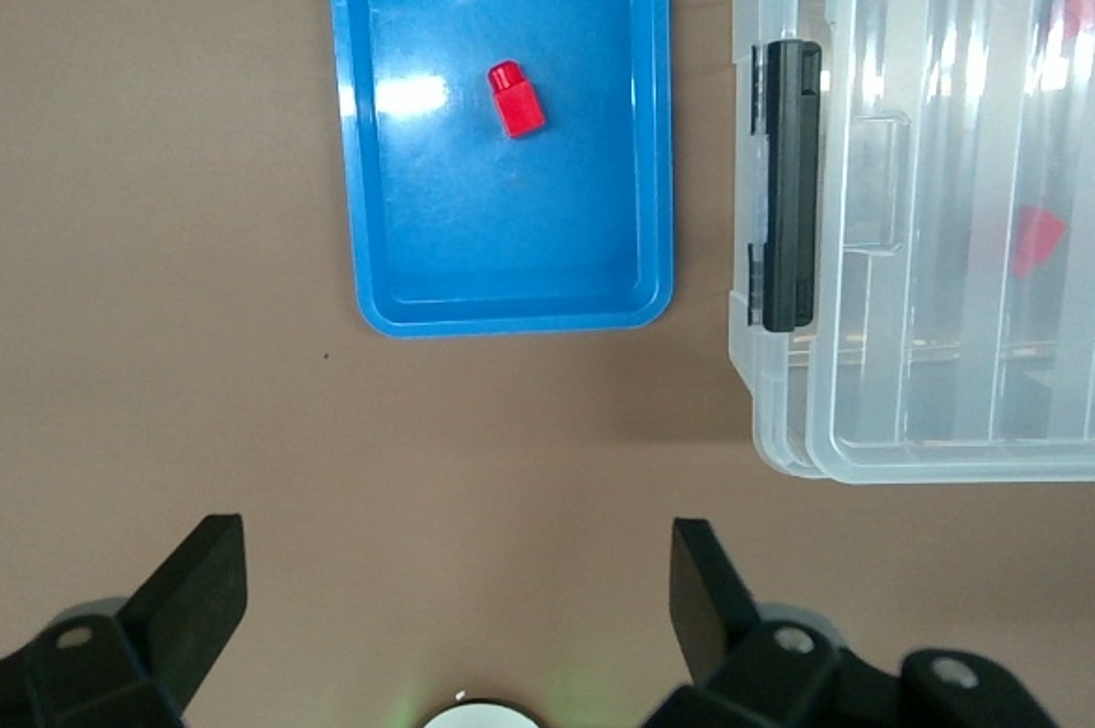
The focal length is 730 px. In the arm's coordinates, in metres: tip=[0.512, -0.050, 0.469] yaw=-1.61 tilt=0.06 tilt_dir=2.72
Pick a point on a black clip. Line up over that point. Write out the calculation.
Black clip: at (791, 189)
Where the gripper would land: (504, 279)
Gap right in the image ≈ 0.180 m
Gap up in the image ≈ 0.077 m
Image right, in the arm's axes = (cos(yaw), sin(yaw)) = (cos(-1.61), sin(-1.61)) = (-0.039, -0.999)
Image up, in the arm's axes = (-sin(yaw), cos(yaw)) = (0.999, -0.039)
Move = gap right · image right + gap up · image up = 0.180 · (-0.039, -0.999) + 0.077 · (0.999, -0.039) = (0.070, -0.183) m
Target = tip + move = (0.512, -0.050) + (0.070, -0.183) = (0.582, -0.233) m
Distance to move = √(0.070² + (-0.183)²) = 0.196 m
Lined up before moving (within 0.02 m)? 0.196 ≥ 0.02, so no
